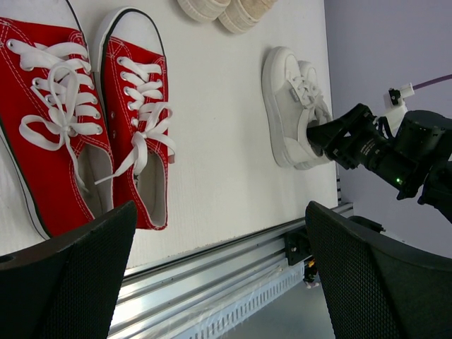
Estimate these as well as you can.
[request] Please say distance from gripper finger tip until the red shoe at (129, 61). Tell me briefly.
[reply] About 21.3 centimetres straight-line.
